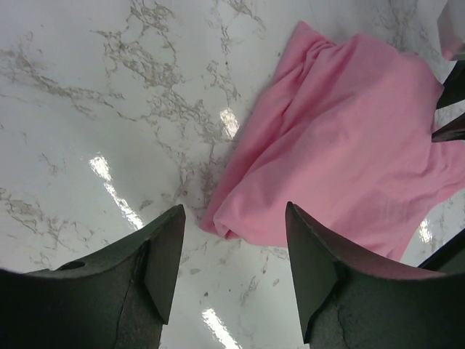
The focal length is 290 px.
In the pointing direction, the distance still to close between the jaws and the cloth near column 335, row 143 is 9.3 centimetres.
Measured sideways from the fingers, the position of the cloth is 8.5 centimetres to the right.
